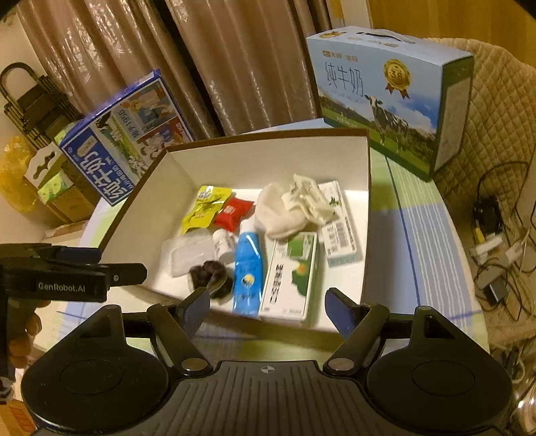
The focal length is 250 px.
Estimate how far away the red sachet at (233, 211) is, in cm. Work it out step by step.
Actual span: about 5.8 cm
Endpoints: (222, 228), (242, 199)
Span in pixels = sqrt((242 - 222)^2 + (228 - 199)^2) = 35 px
Depth = focal length * actual span / span in pixels = 250 * 5.8 / 35 = 41.4 cm
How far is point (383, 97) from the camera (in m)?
0.314
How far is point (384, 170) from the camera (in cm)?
38.7
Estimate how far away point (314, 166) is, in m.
0.357
